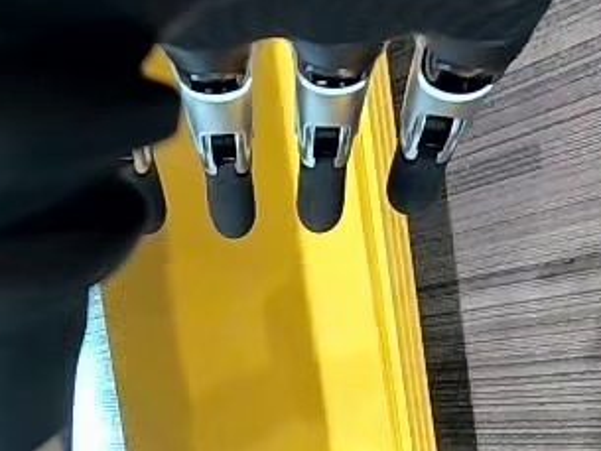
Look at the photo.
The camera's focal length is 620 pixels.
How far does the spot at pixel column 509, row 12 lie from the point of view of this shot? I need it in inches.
3.4
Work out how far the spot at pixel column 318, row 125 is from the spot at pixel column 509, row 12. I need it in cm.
7.8
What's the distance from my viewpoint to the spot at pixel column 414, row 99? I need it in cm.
14.2
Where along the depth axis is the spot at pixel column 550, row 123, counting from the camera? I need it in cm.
59.8
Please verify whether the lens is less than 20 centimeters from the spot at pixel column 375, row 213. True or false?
false
